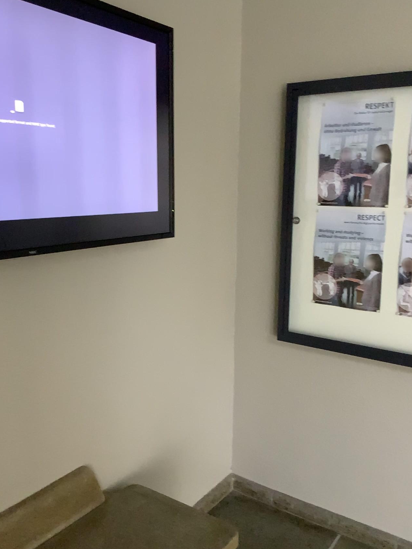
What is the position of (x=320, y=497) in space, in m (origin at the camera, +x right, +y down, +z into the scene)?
(0.55, 1.06, 2.44)

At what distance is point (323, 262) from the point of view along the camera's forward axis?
2.26m

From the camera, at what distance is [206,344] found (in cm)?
242

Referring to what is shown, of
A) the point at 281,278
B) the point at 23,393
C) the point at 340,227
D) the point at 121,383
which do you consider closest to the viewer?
the point at 23,393

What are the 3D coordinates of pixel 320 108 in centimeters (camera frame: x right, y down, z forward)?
(48, -69, 217)

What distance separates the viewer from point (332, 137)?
216 cm

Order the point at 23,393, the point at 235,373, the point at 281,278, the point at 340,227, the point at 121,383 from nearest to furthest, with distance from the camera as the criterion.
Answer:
1. the point at 23,393
2. the point at 121,383
3. the point at 340,227
4. the point at 281,278
5. the point at 235,373

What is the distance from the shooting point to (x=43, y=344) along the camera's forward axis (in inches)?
64.5

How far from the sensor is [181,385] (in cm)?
229

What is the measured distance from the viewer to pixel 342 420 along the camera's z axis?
232cm

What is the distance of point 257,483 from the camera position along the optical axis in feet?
8.62

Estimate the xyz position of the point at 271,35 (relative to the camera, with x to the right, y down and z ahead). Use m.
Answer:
(0.28, -1.03, 2.24)

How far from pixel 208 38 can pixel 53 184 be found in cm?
109

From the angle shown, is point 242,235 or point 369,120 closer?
point 369,120

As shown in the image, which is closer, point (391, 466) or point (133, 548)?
point (133, 548)

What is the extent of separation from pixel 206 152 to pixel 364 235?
76cm

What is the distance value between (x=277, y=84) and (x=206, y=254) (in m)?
0.80

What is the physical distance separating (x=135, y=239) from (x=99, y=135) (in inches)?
15.6

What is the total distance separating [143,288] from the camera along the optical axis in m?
2.00

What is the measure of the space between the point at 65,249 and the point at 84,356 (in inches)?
15.5

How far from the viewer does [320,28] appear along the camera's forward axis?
83.2 inches

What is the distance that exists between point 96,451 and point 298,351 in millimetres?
1015

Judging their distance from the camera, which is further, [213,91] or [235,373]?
[235,373]
